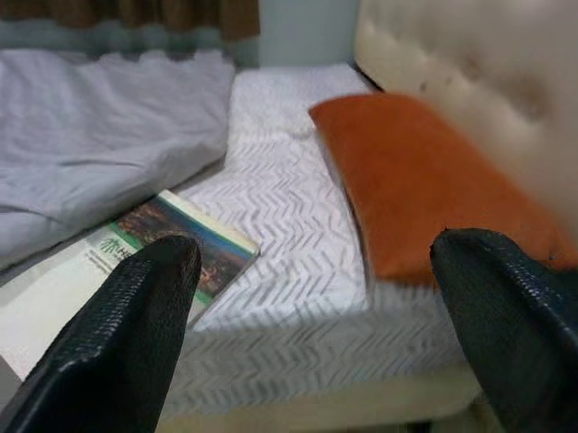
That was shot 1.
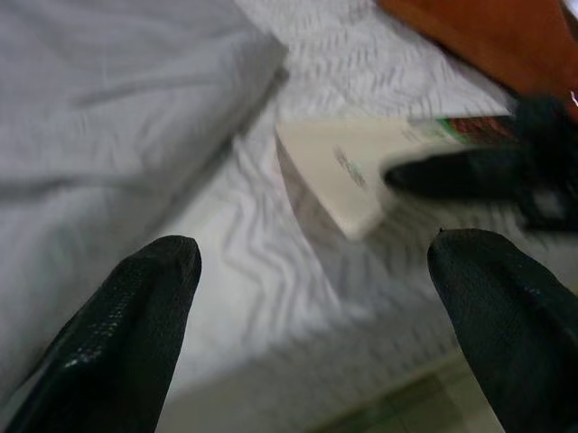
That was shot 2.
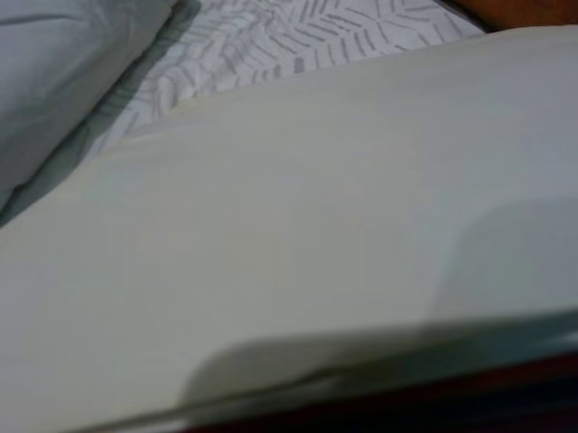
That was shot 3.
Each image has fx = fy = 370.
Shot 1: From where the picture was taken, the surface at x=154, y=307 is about 7.0 cm away.
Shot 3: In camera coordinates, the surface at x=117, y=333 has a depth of 8.4 cm.
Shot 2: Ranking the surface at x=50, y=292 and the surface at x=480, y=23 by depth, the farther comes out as the surface at x=480, y=23.
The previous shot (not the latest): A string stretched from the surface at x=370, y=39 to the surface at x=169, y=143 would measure 39.4 cm.
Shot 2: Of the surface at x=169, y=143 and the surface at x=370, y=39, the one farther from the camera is the surface at x=370, y=39.
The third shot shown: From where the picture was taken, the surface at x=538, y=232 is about 7.4 cm away.
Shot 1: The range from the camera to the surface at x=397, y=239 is 40.8 cm.
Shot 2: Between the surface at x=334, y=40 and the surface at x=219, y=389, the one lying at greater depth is the surface at x=334, y=40.
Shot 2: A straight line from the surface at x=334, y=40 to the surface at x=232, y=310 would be 44.5 cm long.
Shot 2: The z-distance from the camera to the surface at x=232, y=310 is 25.6 cm.
